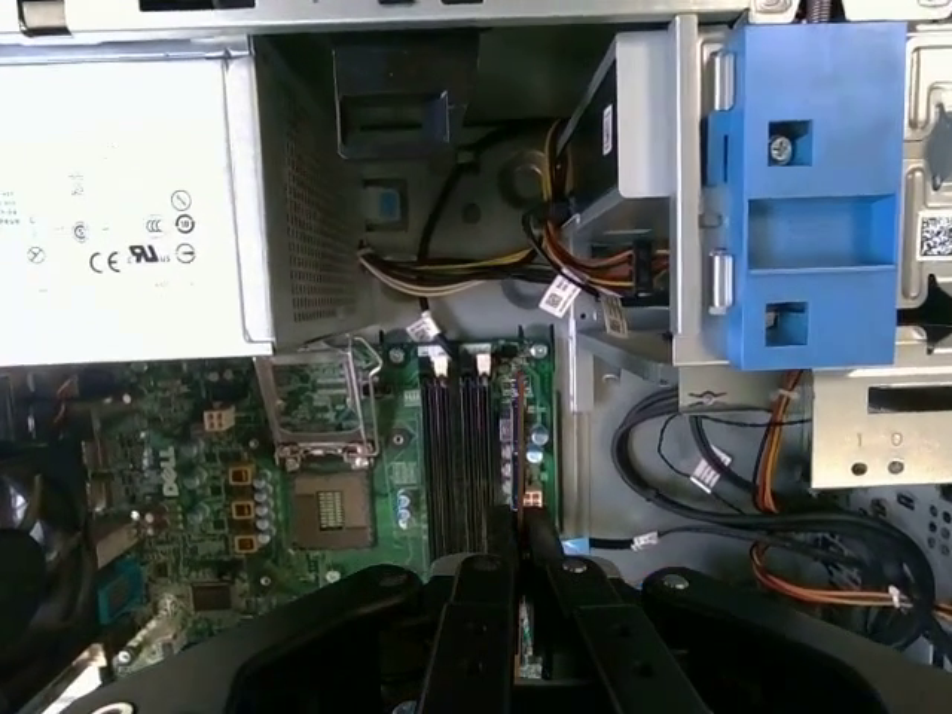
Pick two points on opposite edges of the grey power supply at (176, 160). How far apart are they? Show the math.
True size ≈ 7.9 cm
Endpoints: (172, 41), (184, 357)
Size in the image = √((184 − 172)² + (357 − 41)²) = 316 px
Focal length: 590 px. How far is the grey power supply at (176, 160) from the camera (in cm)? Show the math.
Depth = focal length × true size ÷ size in the image = 590 × 7.9 ÷ 316 = 14.8 cm
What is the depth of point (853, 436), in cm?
15.7
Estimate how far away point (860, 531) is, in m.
0.267
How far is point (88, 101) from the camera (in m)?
0.148
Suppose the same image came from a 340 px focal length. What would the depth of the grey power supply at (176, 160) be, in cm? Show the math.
Depth = focal length × true size ÷ size in the image = 340 × 7.9 ÷ 316 = 8.5 cm
